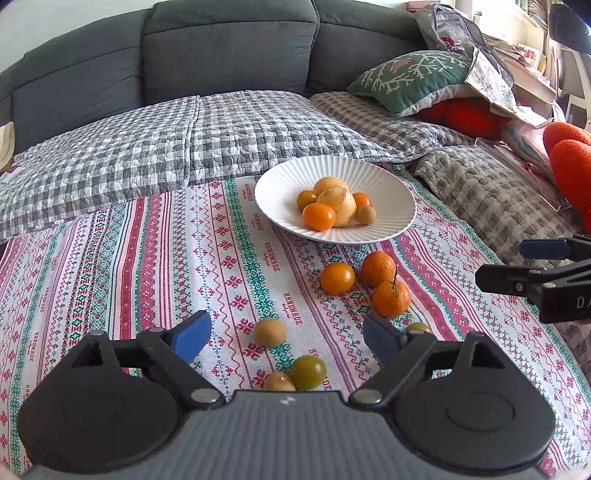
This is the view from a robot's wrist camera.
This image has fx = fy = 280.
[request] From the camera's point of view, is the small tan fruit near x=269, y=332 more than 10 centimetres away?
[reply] Yep
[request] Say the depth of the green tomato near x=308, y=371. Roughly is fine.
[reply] 20 centimetres
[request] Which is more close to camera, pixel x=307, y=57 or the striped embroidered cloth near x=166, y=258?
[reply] The striped embroidered cloth near x=166, y=258
